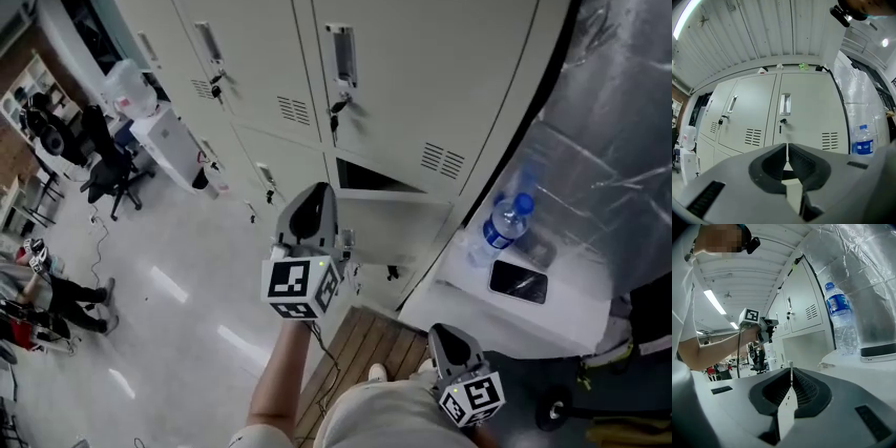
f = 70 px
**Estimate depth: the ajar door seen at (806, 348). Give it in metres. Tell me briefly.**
0.32 meters, roughly.

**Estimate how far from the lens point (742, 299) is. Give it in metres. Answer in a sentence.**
I'd estimate 1.87 meters.

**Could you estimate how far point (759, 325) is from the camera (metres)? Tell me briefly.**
Somewhere near 0.26 meters.

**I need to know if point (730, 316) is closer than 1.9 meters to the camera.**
no

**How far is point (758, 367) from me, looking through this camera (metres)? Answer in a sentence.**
Point (758, 367) sits about 2.50 meters away.

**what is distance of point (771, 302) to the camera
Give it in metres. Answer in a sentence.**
It's about 2.15 meters away.

